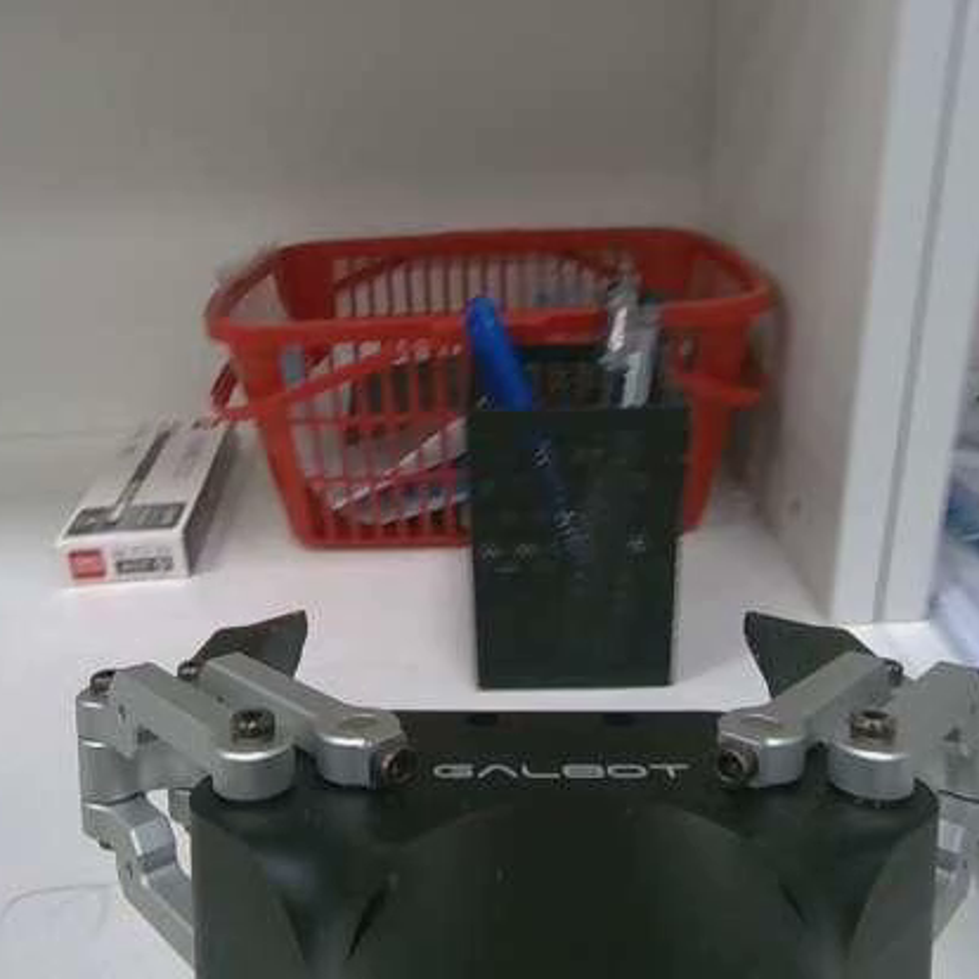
Query: how wide is the black pen holder at (573, 542), more than 10 cm?
Result: no
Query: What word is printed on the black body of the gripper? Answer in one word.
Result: Galbot
Query: What is the real-world size of the black pen holder at (573, 542) at its longest in cm?
Result: 12.7 cm
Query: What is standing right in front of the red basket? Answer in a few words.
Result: A black pen holder
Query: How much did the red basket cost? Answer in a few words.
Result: Can't tell from the photo
